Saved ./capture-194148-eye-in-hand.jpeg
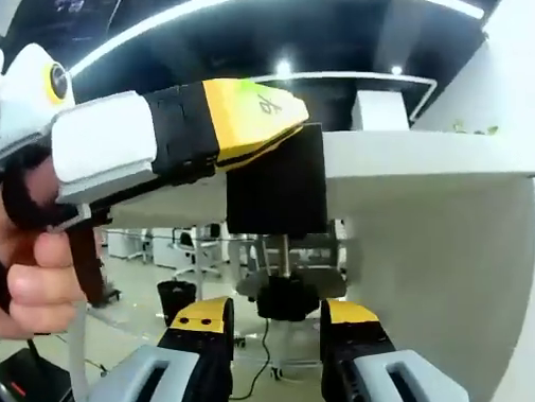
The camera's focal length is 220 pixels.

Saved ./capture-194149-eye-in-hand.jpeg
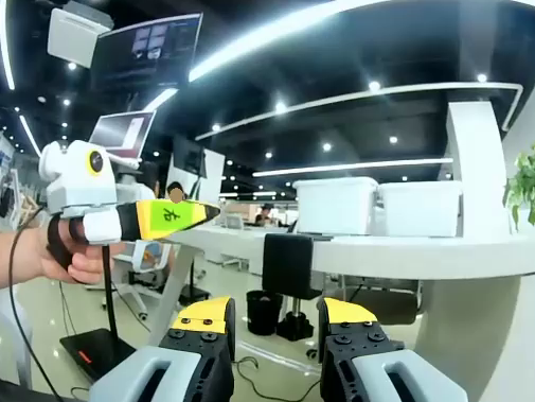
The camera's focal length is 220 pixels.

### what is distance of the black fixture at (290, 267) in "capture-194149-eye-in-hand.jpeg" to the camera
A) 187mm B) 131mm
A

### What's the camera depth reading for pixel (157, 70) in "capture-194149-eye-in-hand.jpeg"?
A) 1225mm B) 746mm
B

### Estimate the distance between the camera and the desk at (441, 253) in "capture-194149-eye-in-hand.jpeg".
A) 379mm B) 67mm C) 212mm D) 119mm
D

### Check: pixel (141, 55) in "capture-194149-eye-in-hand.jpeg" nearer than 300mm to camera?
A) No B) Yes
A

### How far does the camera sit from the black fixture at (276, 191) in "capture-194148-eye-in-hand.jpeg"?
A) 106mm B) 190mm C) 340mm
A

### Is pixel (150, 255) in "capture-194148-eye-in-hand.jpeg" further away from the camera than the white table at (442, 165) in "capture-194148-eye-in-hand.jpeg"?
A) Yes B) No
A

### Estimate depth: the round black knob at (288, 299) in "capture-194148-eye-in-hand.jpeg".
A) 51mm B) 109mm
B

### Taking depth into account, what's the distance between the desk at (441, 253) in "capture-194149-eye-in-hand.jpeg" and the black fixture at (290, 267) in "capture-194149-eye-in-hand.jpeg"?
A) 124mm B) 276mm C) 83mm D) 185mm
A

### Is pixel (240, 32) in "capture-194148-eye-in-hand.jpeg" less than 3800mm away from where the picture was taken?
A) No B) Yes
B

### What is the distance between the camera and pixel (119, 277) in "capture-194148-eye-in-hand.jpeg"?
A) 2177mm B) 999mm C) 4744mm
A

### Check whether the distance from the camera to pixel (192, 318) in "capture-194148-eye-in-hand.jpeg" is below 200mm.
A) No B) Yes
B

